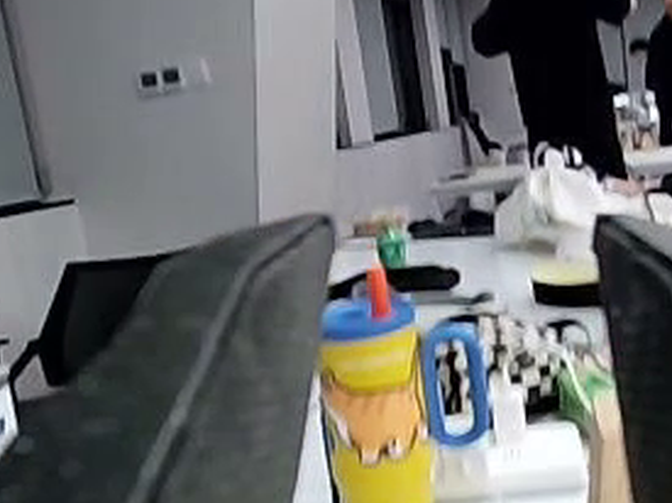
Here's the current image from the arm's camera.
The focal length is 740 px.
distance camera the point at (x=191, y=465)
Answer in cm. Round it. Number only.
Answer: 6
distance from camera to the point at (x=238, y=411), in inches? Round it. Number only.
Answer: 3
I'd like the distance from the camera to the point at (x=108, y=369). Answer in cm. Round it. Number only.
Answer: 7
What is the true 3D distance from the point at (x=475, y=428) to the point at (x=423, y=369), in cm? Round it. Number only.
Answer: 7
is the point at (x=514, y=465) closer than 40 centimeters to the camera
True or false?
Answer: False
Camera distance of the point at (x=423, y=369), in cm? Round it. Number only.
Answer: 59
